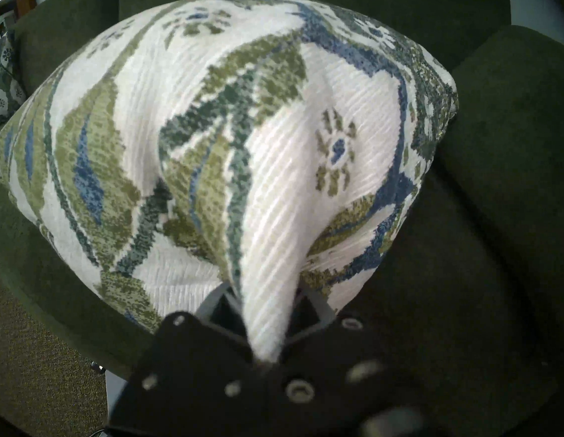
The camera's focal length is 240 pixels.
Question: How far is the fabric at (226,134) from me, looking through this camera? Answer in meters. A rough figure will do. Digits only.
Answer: 0.07

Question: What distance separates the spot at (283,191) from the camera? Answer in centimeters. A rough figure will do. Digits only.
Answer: 7

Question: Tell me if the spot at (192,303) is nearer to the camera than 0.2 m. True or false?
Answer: true

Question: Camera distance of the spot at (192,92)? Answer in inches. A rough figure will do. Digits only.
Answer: 3

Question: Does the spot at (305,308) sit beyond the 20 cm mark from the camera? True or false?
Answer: false

